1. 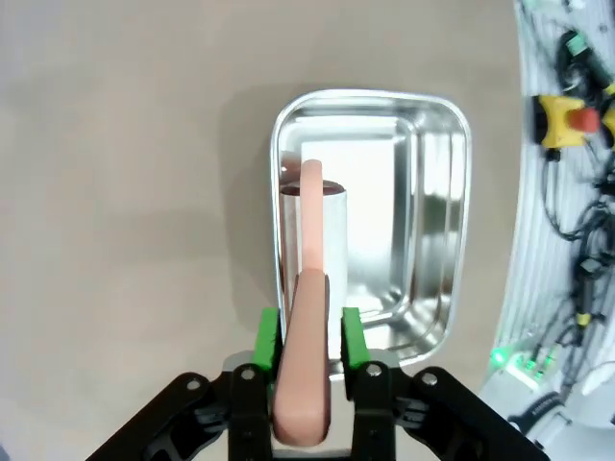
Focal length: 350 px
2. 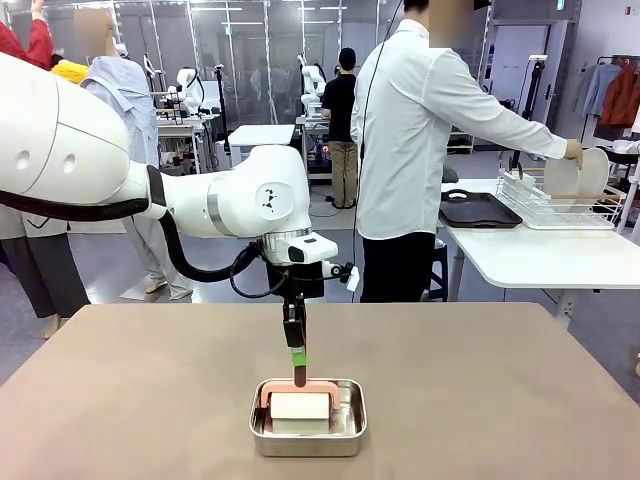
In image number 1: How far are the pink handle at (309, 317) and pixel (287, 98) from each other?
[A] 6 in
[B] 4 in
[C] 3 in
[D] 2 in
A
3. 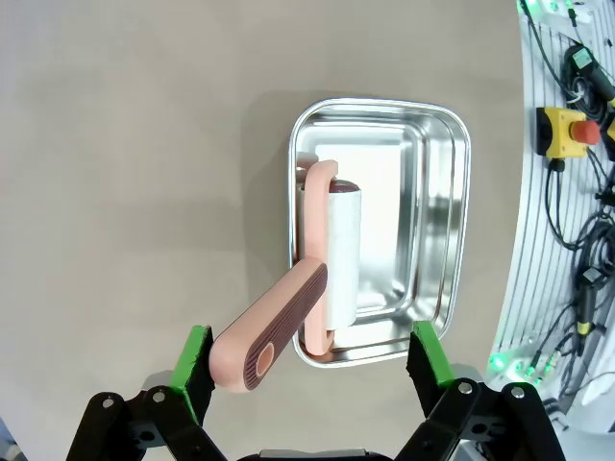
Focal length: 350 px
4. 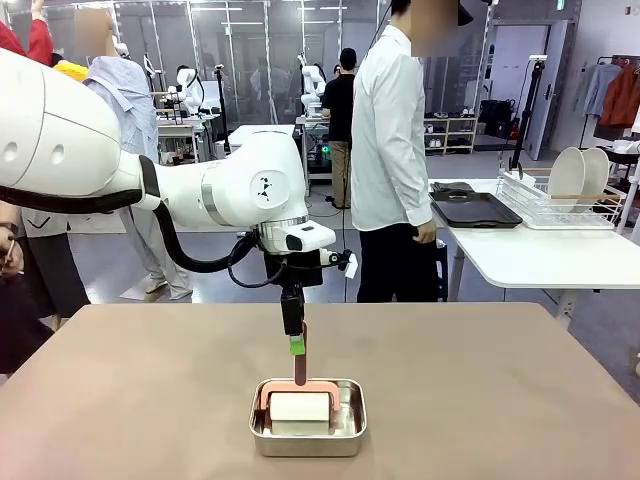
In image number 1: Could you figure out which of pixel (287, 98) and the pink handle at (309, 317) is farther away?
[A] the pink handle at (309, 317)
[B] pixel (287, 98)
B
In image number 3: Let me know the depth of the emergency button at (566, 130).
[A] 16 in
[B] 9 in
A
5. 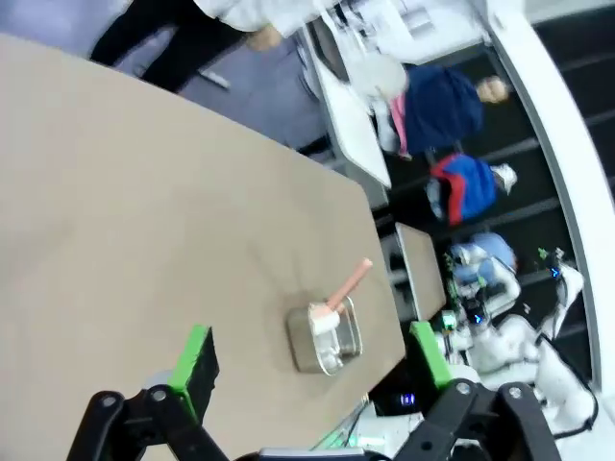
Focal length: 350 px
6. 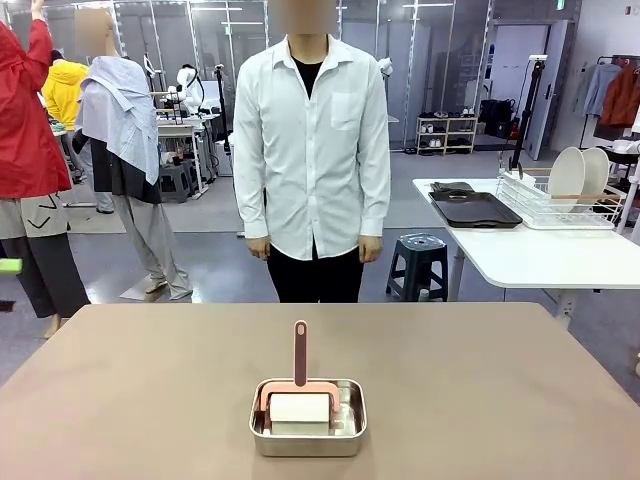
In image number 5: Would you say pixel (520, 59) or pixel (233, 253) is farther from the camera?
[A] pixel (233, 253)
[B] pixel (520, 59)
B
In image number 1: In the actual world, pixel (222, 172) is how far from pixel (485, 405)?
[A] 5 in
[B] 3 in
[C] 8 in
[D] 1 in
C
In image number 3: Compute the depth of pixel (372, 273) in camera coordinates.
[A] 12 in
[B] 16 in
A
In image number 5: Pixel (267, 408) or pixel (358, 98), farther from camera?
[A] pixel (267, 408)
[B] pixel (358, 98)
B
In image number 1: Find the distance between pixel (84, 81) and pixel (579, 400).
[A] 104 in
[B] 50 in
B
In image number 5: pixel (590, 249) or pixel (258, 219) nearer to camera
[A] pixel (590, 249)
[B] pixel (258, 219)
B
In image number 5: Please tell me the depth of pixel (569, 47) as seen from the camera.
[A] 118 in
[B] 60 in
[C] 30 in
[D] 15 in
A
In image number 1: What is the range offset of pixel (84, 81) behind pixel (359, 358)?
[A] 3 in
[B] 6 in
A
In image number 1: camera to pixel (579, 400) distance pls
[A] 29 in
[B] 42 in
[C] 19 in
A
